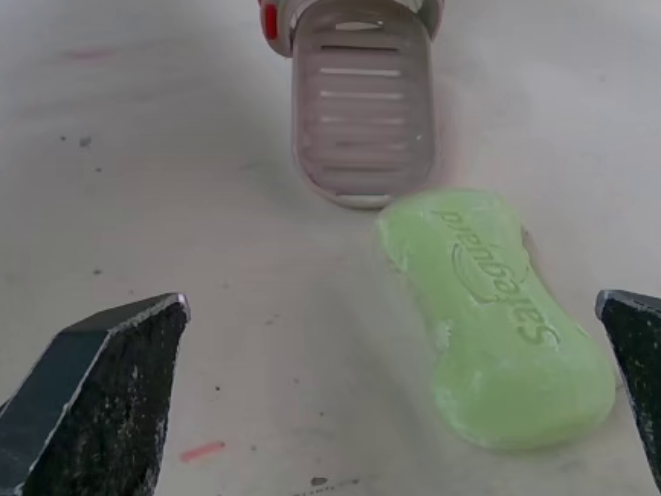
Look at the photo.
From where this photo was taken, how far away is the tray at column 357, row 112?
A) 194.1 cm B) 94.9 cm C) 46.4 cm D) 22.7 cm
D
From where this photo was taken, how far away is the soap bar at column 495, row 316?
A) 52.7 cm B) 15.8 cm C) 28.9 cm D) 96.4 cm
B
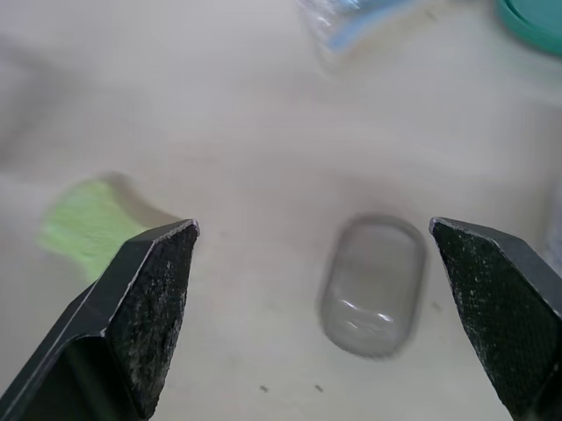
From where this photo was taken, how far away is the surface at column 355, row 25?
A) 15.8 cm B) 25.1 cm
B
From where this photo was taken, how far away is the surface at column 104, row 174?
A) 42.1 cm B) 12.9 cm C) 7.1 cm D) 23.3 cm
D
